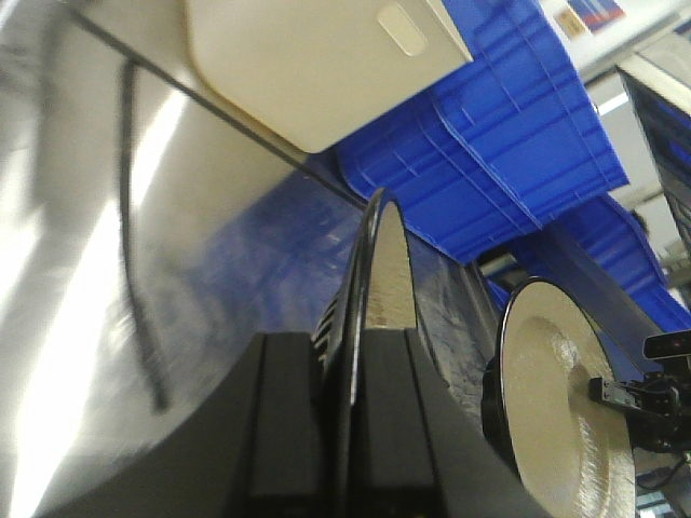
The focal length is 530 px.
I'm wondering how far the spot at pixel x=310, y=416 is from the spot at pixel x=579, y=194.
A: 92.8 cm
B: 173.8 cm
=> A
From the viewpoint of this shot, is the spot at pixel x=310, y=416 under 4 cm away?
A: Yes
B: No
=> B
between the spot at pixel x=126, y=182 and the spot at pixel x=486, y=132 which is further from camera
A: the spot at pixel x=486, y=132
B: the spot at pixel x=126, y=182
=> A
